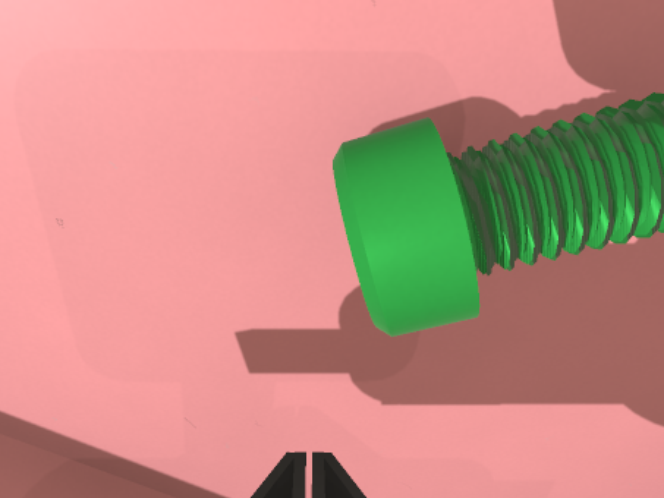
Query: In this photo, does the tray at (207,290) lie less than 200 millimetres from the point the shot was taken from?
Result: yes
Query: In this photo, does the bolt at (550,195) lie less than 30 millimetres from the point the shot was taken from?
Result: no
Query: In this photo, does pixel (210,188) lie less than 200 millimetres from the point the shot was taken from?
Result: yes
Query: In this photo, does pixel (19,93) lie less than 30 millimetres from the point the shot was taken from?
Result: no
